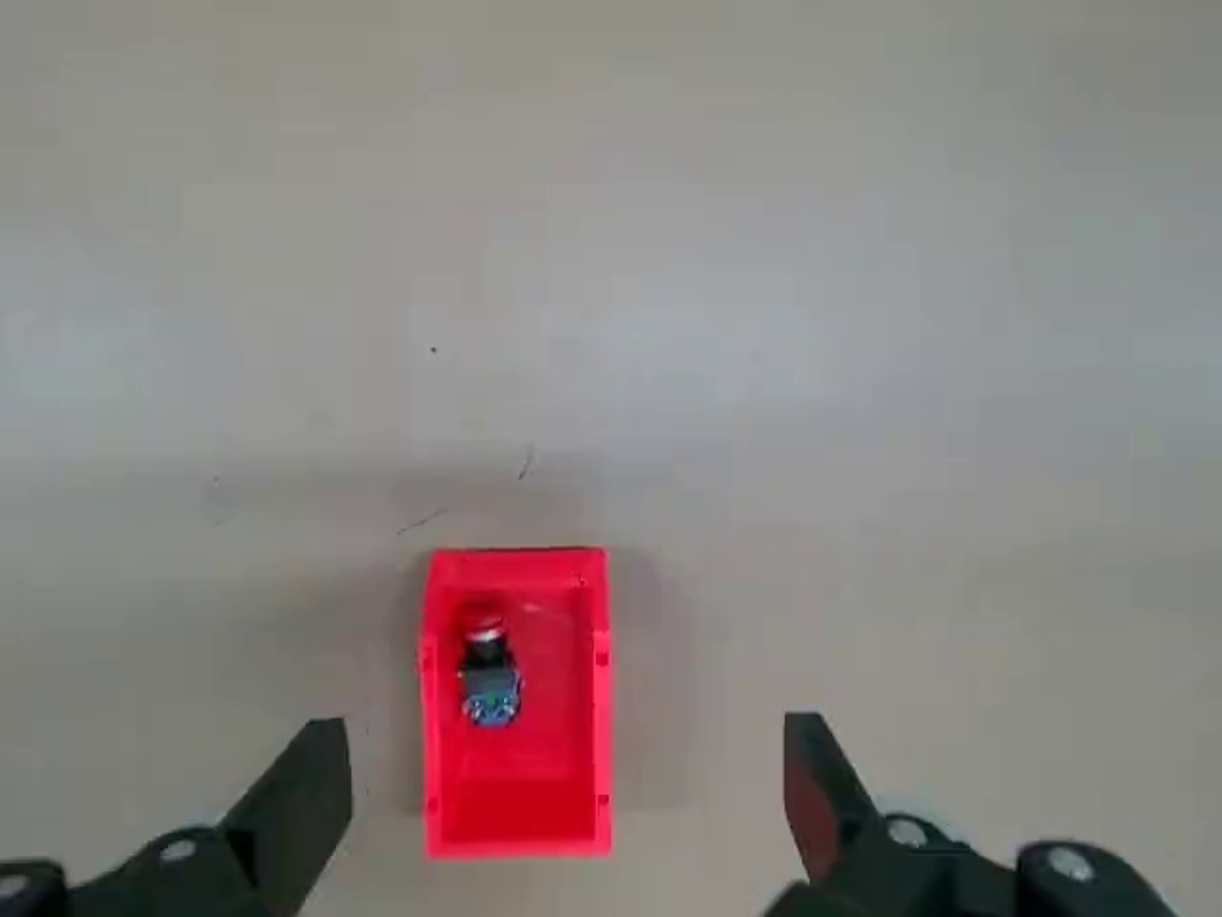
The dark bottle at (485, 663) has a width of 0.035 metres.
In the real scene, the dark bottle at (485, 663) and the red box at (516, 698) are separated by 0.033 metres, point to point.
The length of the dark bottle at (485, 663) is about 0.074 metres.
